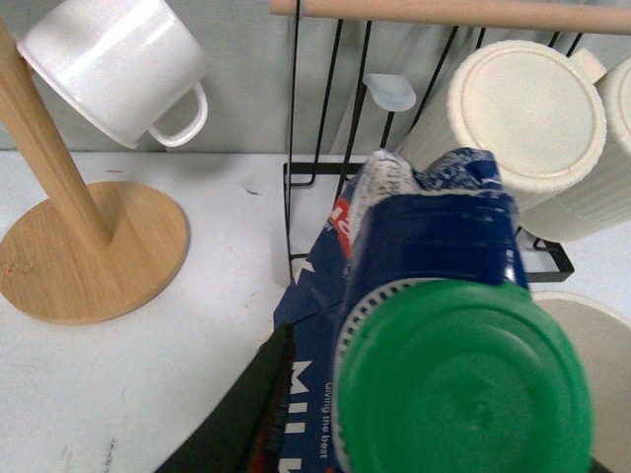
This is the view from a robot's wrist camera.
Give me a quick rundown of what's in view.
A navy container with a big green cap is very close to the camera, above a white surface. On the left a white mug hangs from a wooden stand. On the right are a black wire rack with a wooden rail and several round white items.
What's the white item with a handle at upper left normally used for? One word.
Drinking
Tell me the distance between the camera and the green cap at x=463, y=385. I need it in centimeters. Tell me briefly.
The green cap at x=463, y=385 sits about 5.4 cm away.
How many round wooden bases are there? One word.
One
